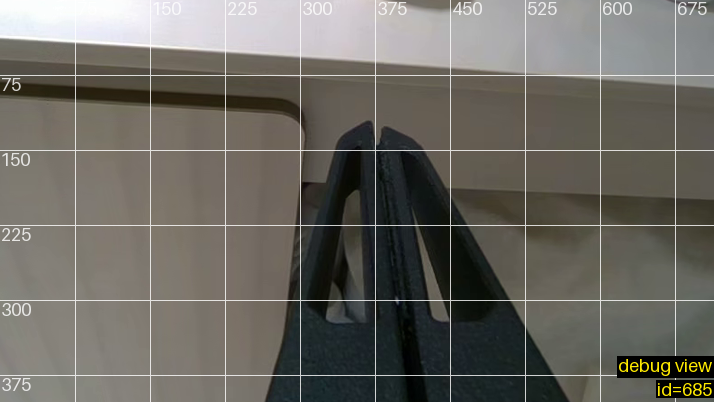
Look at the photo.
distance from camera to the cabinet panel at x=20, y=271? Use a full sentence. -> In this image, the depth of the cabinet panel at x=20, y=271 is roughly 43.7 cm.
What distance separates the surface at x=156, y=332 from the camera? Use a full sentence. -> The distance between the lens and the surface at x=156, y=332 is 50.8 cm.
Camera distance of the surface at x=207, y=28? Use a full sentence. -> The range from the camera to the surface at x=207, y=28 is 34.6 cm.
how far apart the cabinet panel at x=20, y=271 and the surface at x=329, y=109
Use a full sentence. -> The 3D distance between the cabinet panel at x=20, y=271 and the surface at x=329, y=109 comes to 27.2 cm.
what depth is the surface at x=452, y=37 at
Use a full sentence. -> The range from the camera to the surface at x=452, y=37 is 38.0 cm.
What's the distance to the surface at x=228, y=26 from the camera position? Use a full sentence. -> Relative to the camera, the surface at x=228, y=26 sits at a depth of 35.0 cm.
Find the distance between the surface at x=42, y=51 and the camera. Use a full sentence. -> The scene depth at the surface at x=42, y=51 is 31.8 cm.
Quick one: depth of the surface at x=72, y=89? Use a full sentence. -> The surface at x=72, y=89 is at a depth of 33.8 cm.
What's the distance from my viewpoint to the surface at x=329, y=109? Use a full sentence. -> The surface at x=329, y=109 has a depth from the camera of 36.9 cm.
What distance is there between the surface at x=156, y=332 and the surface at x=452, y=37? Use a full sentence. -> In the real scene, the surface at x=156, y=332 and the surface at x=452, y=37 are separated by 34.7 cm, point to point.
